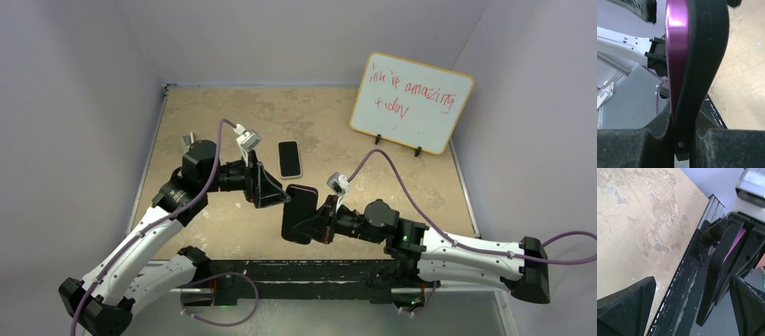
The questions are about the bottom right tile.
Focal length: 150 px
Question: In this picture, the case at x=738, y=236 is left of the gripper or right?
Answer: Right!

Question: Forward gap along the tool axis between gripper tips and the case at x=738, y=236?
Answer: Around 70 mm forward.

